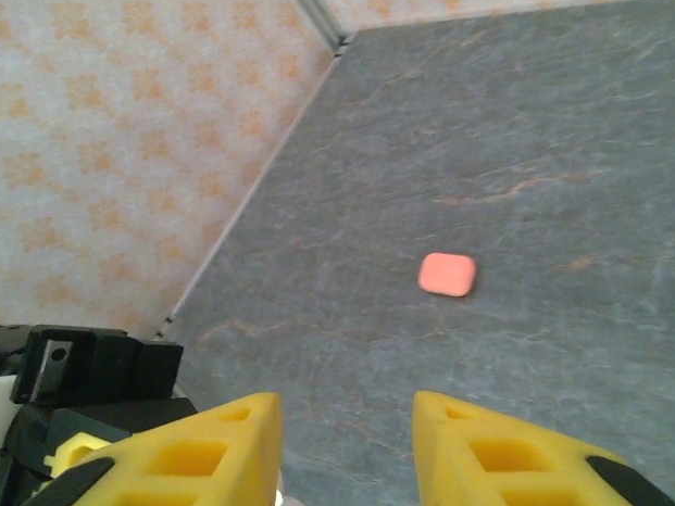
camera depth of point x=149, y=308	79.5 cm
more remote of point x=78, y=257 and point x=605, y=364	Point x=78, y=257
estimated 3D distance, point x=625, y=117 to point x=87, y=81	71.1 cm
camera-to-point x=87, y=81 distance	63.3 cm
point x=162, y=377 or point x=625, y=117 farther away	Point x=625, y=117
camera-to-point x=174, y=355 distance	22.6 cm
